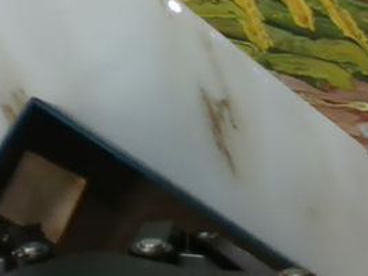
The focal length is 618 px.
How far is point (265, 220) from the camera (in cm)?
29.7
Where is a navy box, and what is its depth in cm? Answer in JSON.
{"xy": [24, 128], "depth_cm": 29.0}
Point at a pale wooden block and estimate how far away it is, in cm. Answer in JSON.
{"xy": [40, 195], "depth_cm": 29.0}
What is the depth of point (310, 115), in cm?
30.2
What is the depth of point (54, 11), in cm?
31.0
